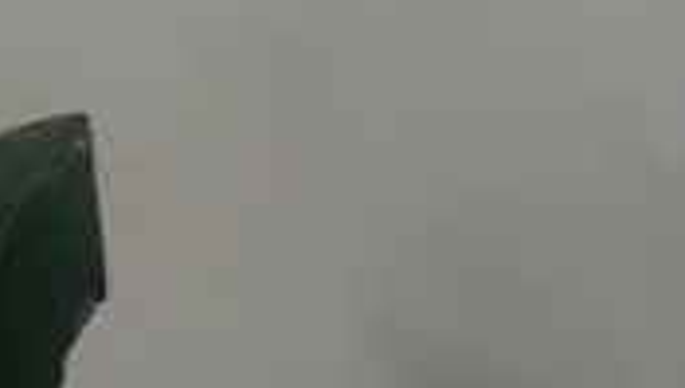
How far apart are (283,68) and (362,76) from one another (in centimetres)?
1.7

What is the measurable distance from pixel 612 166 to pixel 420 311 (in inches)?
1.96

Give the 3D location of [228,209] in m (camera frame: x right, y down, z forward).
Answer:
(-0.022, 0.003, 0.168)

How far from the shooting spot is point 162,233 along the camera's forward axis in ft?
0.544

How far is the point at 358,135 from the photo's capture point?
17.5 cm

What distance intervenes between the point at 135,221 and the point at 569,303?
0.274ft

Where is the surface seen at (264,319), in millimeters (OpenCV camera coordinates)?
(-14, 22, 158)

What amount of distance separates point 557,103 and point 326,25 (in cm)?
5.3

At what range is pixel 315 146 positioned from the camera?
17.3cm

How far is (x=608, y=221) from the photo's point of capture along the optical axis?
0.165 meters

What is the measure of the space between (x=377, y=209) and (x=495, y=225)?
0.075ft

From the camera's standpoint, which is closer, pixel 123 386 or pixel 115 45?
pixel 123 386

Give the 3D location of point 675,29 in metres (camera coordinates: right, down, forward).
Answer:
(0.075, -0.037, 0.185)

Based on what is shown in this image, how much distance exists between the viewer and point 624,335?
156 mm

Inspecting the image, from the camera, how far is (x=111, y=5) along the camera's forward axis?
0.190 metres

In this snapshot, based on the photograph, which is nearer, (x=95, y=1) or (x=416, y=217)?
(x=416, y=217)

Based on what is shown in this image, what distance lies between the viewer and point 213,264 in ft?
0.534

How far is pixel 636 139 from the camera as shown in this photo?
0.173 m

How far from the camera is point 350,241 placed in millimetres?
164
